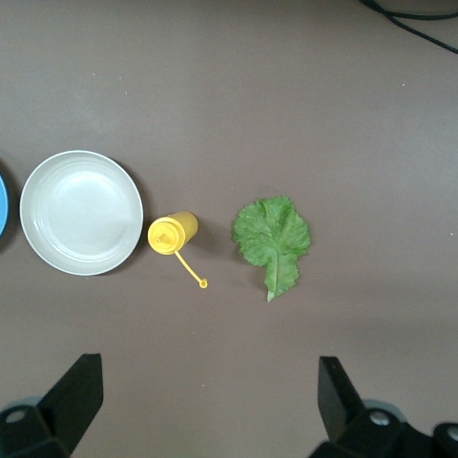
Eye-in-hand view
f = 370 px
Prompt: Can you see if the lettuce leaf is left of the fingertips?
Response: nope

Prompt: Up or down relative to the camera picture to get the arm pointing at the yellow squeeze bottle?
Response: up

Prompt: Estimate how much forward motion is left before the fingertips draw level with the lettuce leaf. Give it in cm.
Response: 43

